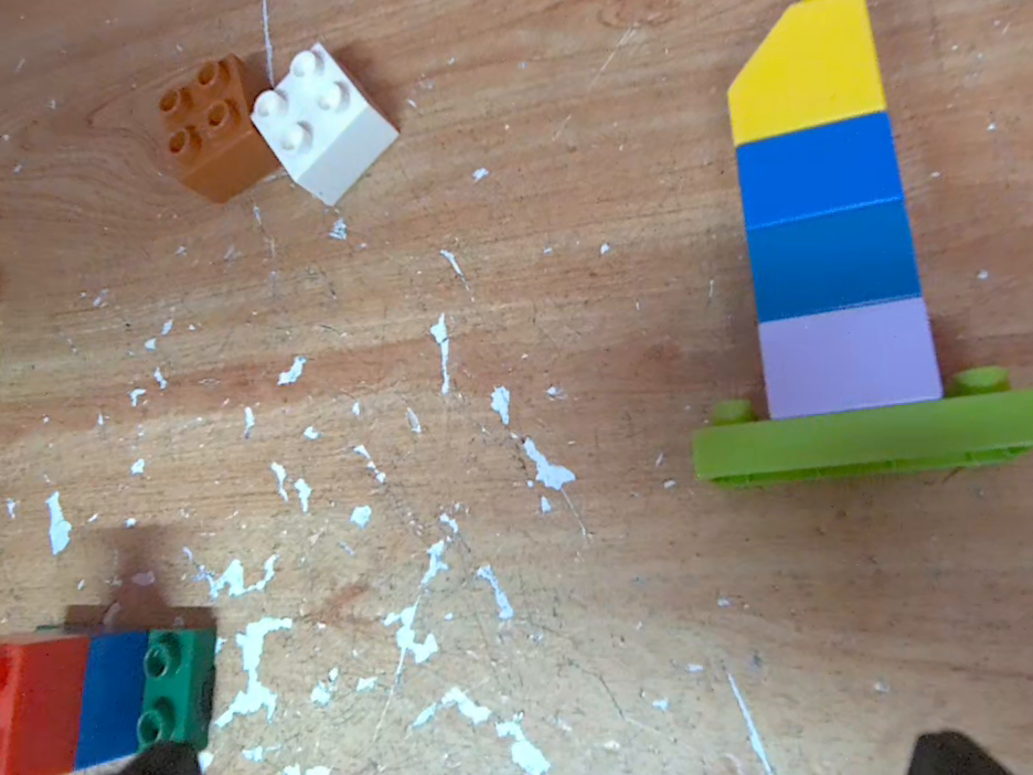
Q: If depth keying removed only the more distant of the pink brick at (x=853, y=358) and the lego at (x=323, y=128), would the lego at (x=323, y=128) stay in the picture?
A: no
Q: Sweeping across the picture rightward, which of the pink brick at (x=853, y=358) or the lego at (x=323, y=128) gets touched first?
A: the lego
Q: Which would survive longer if the image were gradually cropped from the left: the lego at (x=323, y=128) or the pink brick at (x=853, y=358)?
A: the pink brick
Q: If you moved straight from the lens to each object at the same pace, which trip, to the lego at (x=323, y=128) or the pink brick at (x=853, y=358), would be slower?
A: the lego
Q: Tearing strips off a print of this image starting at its bottom, which of the lego at (x=323, y=128) or the pink brick at (x=853, y=358) is torn away first?
A: the pink brick
